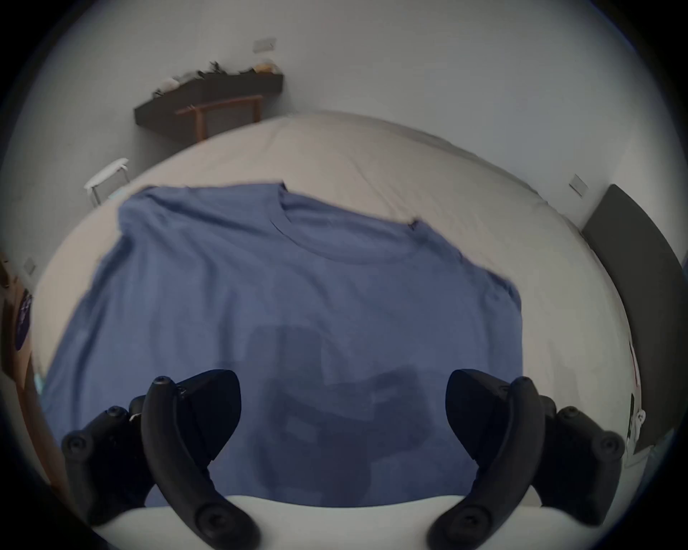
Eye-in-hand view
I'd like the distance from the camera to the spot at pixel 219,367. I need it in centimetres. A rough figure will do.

11cm.

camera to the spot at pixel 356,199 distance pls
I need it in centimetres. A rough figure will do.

27cm.

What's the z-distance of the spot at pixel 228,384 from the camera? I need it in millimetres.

71mm.

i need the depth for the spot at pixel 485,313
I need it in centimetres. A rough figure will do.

18cm.

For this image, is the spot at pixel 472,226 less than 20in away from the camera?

Yes.

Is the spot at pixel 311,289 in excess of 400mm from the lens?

No.

